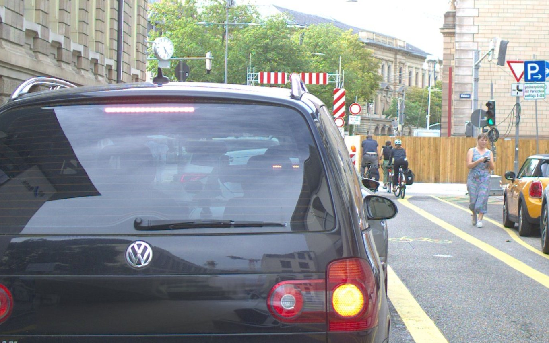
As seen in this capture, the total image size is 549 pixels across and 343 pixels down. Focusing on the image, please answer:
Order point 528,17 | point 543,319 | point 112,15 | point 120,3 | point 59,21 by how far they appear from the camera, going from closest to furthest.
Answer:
point 543,319, point 59,21, point 112,15, point 120,3, point 528,17

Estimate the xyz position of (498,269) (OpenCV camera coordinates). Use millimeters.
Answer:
(2768, 1203, 17020)

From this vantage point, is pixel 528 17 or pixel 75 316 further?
pixel 528 17

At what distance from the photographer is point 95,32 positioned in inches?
1571

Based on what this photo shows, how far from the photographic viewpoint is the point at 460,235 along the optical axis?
76.4 feet

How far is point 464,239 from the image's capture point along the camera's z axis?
72.8ft

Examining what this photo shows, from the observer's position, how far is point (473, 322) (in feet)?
39.0

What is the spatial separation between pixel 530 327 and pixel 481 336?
0.84 meters

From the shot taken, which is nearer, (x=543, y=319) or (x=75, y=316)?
(x=75, y=316)

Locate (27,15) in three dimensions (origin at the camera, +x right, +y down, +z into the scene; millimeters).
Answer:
(-5412, -3403, 30313)

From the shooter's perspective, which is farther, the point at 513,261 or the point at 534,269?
the point at 513,261

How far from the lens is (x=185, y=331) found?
4721mm

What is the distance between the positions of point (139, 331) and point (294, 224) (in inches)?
25.3

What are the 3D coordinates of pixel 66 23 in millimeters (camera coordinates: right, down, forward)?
(-5480, -3895, 36474)

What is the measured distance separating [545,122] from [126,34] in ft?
81.3

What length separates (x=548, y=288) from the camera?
15.0 metres

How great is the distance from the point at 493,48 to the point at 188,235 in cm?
5820

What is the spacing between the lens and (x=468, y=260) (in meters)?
18.1

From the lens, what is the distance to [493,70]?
64059 millimetres

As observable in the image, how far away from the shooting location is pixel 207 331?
15.6 ft

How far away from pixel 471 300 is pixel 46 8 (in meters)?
21.6

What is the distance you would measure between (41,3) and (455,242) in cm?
1553

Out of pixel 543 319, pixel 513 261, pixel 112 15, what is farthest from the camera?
pixel 112 15
